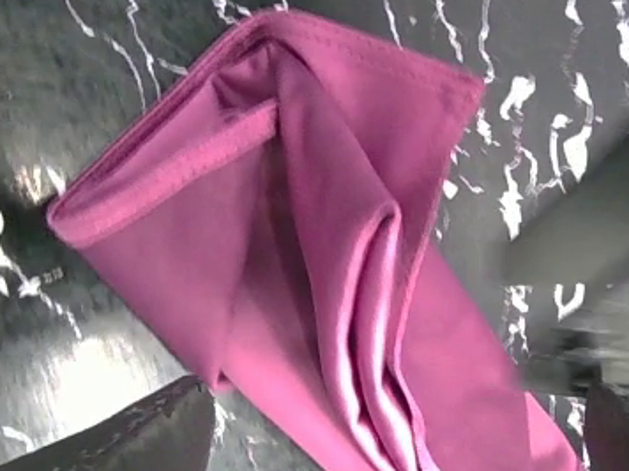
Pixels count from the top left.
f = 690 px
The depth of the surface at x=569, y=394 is fourteen centimetres.
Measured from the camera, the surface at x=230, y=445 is twenty-three centimetres away.
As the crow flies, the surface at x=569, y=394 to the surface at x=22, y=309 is fifteen centimetres.
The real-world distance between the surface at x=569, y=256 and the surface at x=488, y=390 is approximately nine centimetres.
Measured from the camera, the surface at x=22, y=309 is twenty centimetres away.
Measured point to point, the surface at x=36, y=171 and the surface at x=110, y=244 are three centimetres apart.
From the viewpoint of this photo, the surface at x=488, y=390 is twenty-seven centimetres away.
